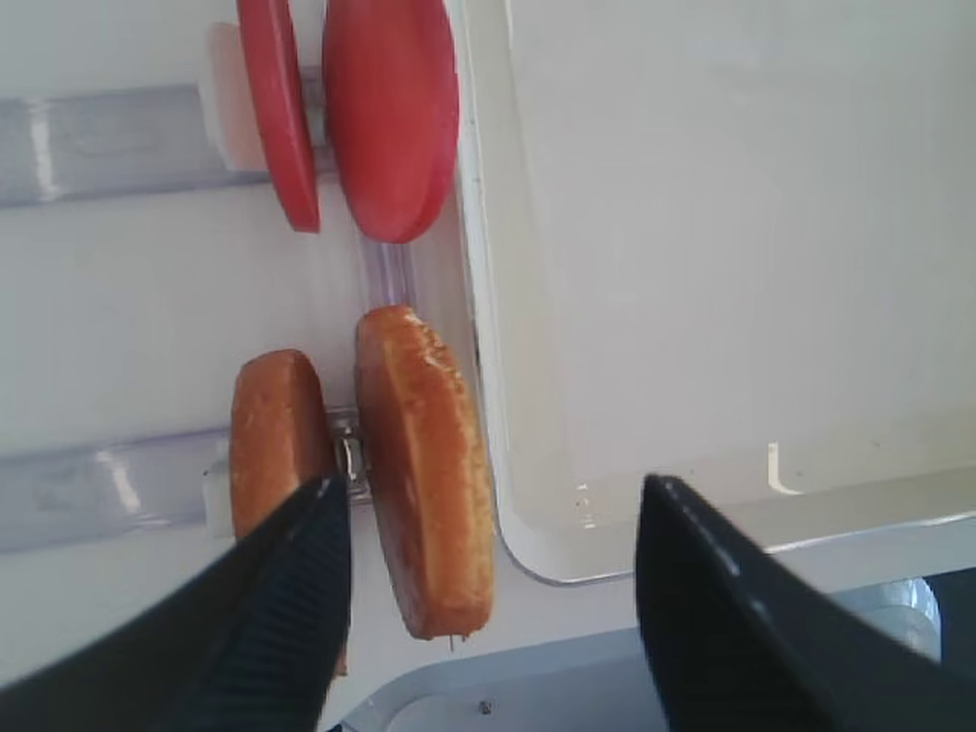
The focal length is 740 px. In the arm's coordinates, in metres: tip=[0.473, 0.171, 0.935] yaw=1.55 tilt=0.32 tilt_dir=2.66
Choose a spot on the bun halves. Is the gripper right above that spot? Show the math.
Bun halves: pixel (424, 465)
Going straight down, the gripper lands at: (456, 429)
Gap right in the picture ≈ -0.008 m
Gap up in the picture ≈ -0.008 m
Picture right, in the arm's axes = (cos(yaw), sin(yaw)) = (cos(1.55), sin(1.55)) = (0.021, 1.000)
Picture up, in the arm's axes = (-sin(yaw), cos(yaw)) = (-1.000, 0.021)
Move = gap right × picture right + gap up × picture up = -0.008 × (0.021, 1.000) + (-0.008) × (-1.000, 0.021) = (0.008, -0.008) m
Target = tip + move = (0.473, 0.171) + (0.008, -0.008) = (0.481, 0.163) m
Length of the move = √(0.008² + (-0.008)²) = 0.011 m
Lined up (within 0.02 m)? 0.011 < 0.02, so yes
